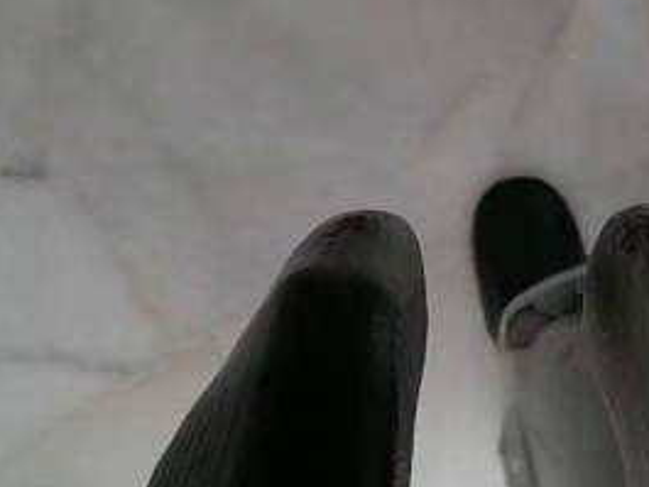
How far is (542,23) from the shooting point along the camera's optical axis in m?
0.613

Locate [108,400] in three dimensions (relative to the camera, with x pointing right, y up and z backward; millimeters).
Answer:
(-138, -102, -680)

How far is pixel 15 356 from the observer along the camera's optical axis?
690 millimetres

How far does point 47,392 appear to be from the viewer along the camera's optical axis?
2.255 feet

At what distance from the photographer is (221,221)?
2.159ft

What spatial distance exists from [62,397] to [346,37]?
30.1 centimetres

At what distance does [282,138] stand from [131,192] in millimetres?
106

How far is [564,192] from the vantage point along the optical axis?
617 millimetres

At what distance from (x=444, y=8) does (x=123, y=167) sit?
0.764 ft

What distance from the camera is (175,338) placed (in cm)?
66.8

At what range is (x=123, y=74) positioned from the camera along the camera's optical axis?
665 millimetres

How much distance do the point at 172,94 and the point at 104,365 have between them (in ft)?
0.601

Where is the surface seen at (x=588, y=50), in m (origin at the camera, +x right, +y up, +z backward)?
(0.167, 0.121, -0.609)

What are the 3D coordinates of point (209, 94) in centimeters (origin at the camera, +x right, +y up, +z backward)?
(-7.3, 9.7, -65.5)

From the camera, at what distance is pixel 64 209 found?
677mm

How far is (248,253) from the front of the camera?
2.151 ft

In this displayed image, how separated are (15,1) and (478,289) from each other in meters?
0.359
